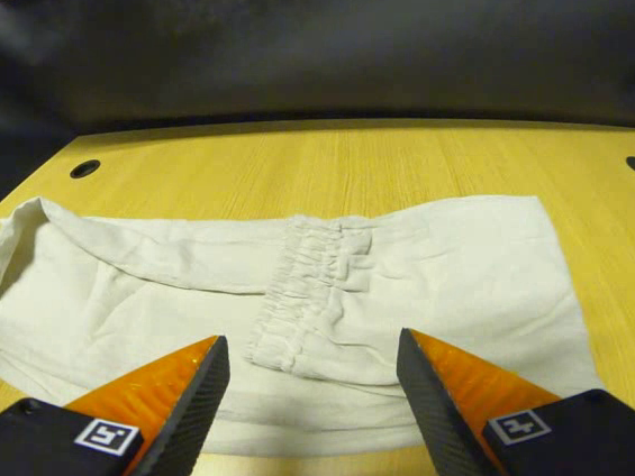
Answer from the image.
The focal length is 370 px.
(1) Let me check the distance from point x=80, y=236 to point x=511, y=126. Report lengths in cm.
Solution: 61.9cm.
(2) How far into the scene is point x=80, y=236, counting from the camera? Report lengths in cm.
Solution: 31.3cm.
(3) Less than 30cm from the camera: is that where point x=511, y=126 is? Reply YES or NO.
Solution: NO.
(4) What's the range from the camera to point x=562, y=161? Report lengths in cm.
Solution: 40.9cm.
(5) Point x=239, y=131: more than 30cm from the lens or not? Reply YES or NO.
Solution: YES.
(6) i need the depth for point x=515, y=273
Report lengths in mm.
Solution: 249mm.
